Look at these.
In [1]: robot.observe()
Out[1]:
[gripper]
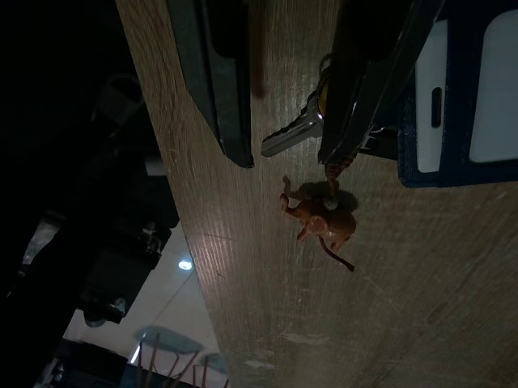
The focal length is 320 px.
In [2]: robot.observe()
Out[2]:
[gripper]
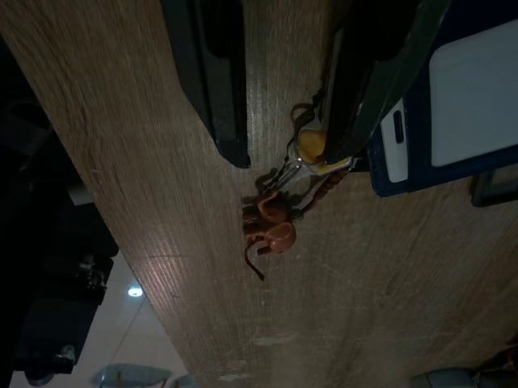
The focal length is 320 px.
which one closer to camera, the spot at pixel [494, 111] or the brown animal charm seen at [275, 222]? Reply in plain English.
The spot at pixel [494, 111], by the look of it.
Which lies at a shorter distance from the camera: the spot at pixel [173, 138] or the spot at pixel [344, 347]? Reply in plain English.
The spot at pixel [173, 138] sits closer.
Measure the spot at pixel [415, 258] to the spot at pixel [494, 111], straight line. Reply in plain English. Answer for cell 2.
Approximately 0.113 m.
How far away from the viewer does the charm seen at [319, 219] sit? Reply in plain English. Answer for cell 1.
That's 0.153 m.
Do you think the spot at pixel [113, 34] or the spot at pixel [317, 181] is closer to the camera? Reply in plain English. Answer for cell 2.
Closer: the spot at pixel [113, 34]
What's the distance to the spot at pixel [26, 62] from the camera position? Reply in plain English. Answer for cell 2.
I'd estimate 0.102 m.
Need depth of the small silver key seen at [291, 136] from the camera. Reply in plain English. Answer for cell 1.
The camera is 0.136 m from the small silver key seen at [291, 136].
